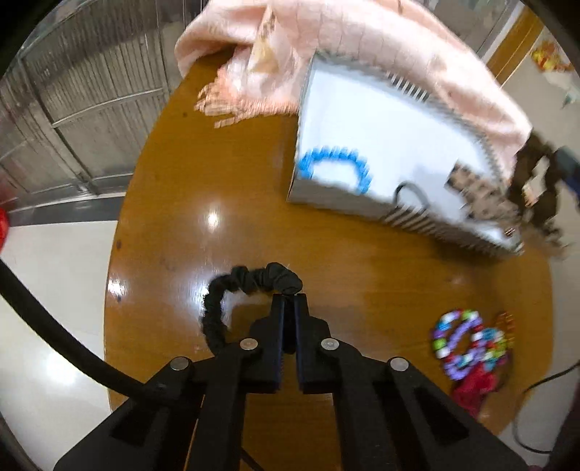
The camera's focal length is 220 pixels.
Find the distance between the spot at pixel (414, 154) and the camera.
22.0 cm
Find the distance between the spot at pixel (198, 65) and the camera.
22.7 cm
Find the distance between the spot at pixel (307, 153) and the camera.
18.0 cm
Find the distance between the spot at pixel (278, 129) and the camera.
19.8 cm
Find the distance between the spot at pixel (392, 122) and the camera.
23.1 cm
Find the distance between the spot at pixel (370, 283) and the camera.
16.3 cm
